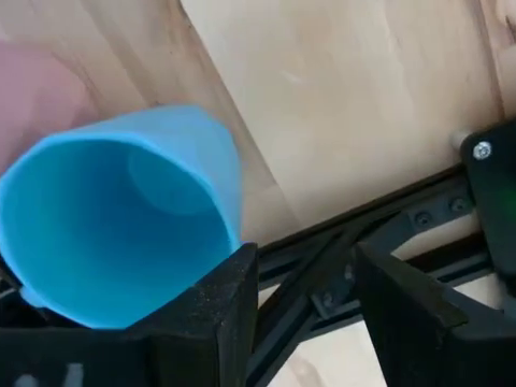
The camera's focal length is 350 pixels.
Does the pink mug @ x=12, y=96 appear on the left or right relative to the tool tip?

left

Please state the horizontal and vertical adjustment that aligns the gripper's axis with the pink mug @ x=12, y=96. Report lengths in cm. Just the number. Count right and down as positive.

[-11.7, -4.4]

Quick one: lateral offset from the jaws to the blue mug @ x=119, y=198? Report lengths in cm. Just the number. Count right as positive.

-10.3

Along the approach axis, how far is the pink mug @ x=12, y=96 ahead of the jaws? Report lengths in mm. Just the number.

48

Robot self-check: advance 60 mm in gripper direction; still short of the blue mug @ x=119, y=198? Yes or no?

yes

